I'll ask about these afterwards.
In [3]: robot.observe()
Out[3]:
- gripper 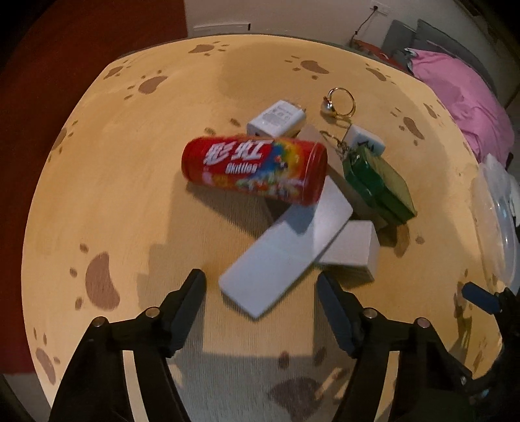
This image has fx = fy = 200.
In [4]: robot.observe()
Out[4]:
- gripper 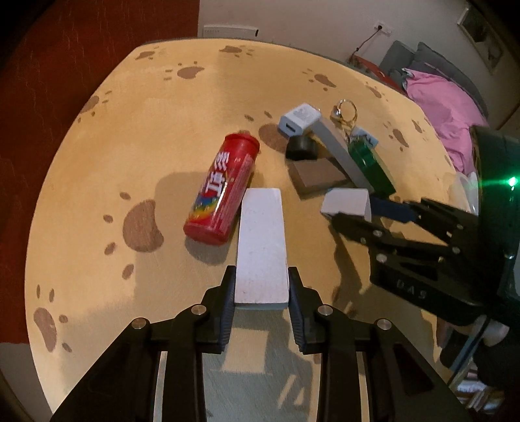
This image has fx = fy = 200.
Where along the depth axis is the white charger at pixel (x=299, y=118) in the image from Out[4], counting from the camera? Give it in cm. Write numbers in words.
Nineteen centimetres
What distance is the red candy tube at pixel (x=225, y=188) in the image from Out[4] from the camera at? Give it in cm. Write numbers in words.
Thirteen centimetres
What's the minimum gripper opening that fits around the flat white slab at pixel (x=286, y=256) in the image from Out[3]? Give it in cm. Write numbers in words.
Three centimetres
